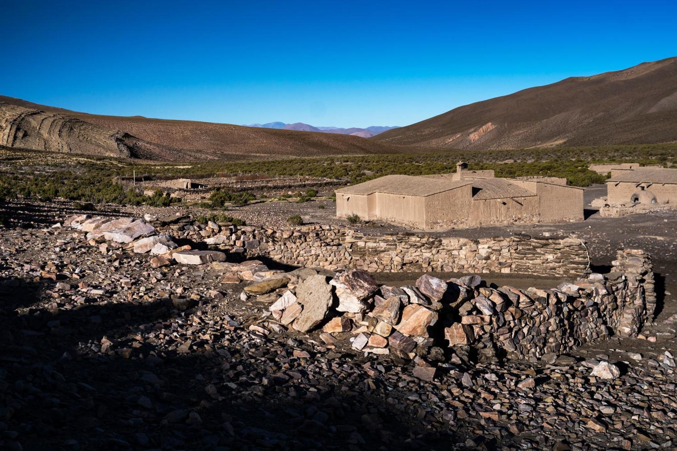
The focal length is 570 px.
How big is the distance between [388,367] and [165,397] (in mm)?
2400

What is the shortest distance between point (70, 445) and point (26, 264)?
19.5 feet

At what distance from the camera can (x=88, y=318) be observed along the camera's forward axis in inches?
269

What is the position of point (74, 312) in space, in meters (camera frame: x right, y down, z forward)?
(-3.23, 1.07, 6.99)

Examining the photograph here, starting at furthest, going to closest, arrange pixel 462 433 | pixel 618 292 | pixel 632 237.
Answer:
pixel 632 237 → pixel 618 292 → pixel 462 433

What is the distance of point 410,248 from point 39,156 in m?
59.1

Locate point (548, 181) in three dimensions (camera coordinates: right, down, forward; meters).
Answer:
(10.18, -2.15, 27.62)

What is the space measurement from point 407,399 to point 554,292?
3.46 m

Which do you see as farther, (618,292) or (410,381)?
(618,292)

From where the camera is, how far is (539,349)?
24.6 ft

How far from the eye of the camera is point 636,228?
20.5 m

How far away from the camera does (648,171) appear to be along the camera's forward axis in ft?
89.5

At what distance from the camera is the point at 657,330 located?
913cm

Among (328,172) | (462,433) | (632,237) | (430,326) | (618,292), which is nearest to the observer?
(462,433)

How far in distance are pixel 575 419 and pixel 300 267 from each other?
7.23 metres

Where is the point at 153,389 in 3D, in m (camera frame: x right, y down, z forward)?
(-1.62, 1.43, 4.98)

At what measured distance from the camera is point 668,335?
888 centimetres

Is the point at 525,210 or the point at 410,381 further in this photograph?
the point at 525,210

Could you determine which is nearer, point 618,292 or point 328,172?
point 618,292

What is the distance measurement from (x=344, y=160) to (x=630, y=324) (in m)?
60.2

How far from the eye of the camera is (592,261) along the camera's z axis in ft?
49.5

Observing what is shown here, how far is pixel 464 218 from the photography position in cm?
2244

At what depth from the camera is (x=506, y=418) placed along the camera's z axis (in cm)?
540
